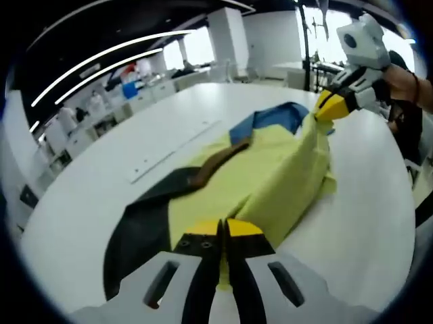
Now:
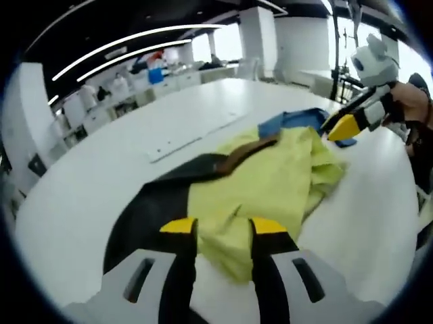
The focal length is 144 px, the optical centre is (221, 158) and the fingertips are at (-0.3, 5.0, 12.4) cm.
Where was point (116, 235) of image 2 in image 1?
[110, 259]
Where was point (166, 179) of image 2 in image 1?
[144, 199]
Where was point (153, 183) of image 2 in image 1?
[133, 204]
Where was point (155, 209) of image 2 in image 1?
[141, 230]
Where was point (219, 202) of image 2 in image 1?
[198, 215]
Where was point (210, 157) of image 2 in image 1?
[183, 171]
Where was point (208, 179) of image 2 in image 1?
[184, 193]
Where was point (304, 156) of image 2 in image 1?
[279, 155]
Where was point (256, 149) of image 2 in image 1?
[228, 156]
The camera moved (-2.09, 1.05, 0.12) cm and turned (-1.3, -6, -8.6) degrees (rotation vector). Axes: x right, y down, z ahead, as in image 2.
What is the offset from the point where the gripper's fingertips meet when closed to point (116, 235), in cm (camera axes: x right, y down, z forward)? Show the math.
In image 1: (110, 259)
Lens distortion: too large to triangulate
Depth by eye ~ 13.1 cm
Right of the camera ~ -13.8 cm
Down from the camera ~ 10.2 cm
Offset = (right, down, depth) - fingertips = (-13.8, 10.2, 13.1) - (-0.3, 5.0, 12.4) = (-13.5, 5.2, 0.7) cm
Between the fingers? no
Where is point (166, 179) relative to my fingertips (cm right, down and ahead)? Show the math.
In image 1: (144, 199)
Lens distortion: too large to triangulate
Depth by eye ~ 20.8 cm
Right of the camera ~ -8.5 cm
Down from the camera ~ 3.2 cm
Offset = (right, down, depth) - fingertips = (-8.5, 3.2, 20.8) - (-0.3, 5.0, 12.4) = (-8.2, -1.8, 8.4) cm
Between the fingers? no
